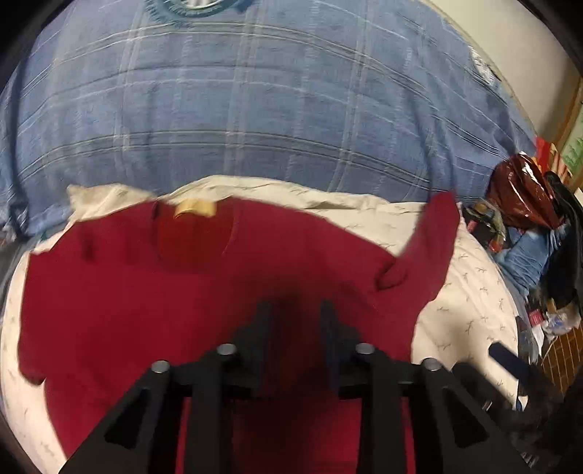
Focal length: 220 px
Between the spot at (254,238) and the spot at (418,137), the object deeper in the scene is the spot at (418,137).
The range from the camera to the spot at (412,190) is 45.0 cm.
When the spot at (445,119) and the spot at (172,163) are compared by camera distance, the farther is the spot at (445,119).
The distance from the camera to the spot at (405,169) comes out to 41.2 cm.
